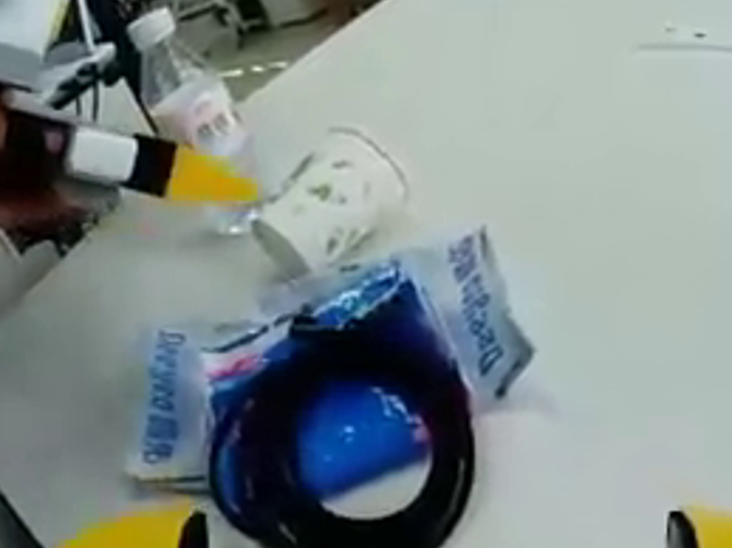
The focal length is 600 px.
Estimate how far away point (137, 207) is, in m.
0.550
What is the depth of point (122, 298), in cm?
42.1
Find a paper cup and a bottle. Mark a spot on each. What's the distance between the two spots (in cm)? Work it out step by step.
Paper cup: pixel (346, 190), depth ≈ 34.3 cm
Bottle: pixel (187, 100), depth ≈ 37.4 cm
Gap across the image ≈ 13.2 cm
Depth gap = 37.4 - 34.3 = 3.1 cm
Total distance = sqrt(gap across the image^2 + depth gap^2) = sqrt(13.2^2 + 3.1^2) = 13.6 cm
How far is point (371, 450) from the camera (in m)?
0.242
